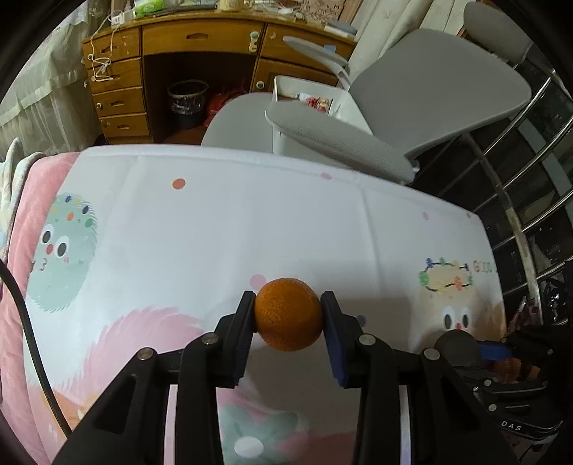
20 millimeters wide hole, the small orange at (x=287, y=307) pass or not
no
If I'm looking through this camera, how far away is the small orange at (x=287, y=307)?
I'd estimate 3.9 inches.
